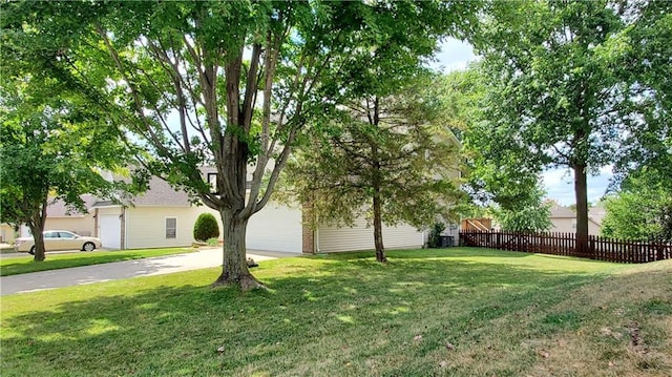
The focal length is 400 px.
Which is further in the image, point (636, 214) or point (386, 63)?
point (636, 214)

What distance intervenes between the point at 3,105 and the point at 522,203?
22.8 meters

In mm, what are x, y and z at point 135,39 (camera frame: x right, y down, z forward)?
(-3107, -2316, 6207)

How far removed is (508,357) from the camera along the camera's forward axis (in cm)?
361

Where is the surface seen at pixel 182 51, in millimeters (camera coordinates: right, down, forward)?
(-3116, -2765, 8094)

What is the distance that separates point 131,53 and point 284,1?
524 cm

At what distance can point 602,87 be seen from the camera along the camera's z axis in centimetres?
1450

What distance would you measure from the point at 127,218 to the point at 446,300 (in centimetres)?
2128

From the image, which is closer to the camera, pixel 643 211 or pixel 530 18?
pixel 530 18

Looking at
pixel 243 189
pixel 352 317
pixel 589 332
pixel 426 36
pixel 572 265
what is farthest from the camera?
pixel 572 265

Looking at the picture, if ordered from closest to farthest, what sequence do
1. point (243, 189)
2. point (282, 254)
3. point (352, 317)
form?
point (352, 317) < point (243, 189) < point (282, 254)

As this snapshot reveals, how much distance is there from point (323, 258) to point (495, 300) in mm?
8504

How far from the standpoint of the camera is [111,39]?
7.20 m

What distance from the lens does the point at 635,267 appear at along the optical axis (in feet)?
32.6

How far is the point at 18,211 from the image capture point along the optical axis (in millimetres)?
16156

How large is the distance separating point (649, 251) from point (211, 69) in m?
15.9

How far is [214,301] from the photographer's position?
7.34 meters

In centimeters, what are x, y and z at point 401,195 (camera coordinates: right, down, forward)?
(201, 22, 1222)

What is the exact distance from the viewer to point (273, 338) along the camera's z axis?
5.20 m

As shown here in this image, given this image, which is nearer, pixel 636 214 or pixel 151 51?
pixel 151 51

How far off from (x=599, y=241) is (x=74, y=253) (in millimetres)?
24502

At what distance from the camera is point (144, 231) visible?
23453mm

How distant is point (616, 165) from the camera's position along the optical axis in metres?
15.7
